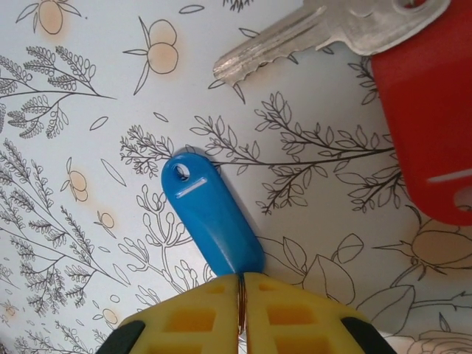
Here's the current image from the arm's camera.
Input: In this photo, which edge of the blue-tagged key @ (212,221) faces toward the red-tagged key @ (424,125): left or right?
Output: Right.
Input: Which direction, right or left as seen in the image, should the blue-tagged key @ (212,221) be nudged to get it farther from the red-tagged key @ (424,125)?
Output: Left.
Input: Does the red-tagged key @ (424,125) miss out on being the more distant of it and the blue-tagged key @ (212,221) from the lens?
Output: Yes.
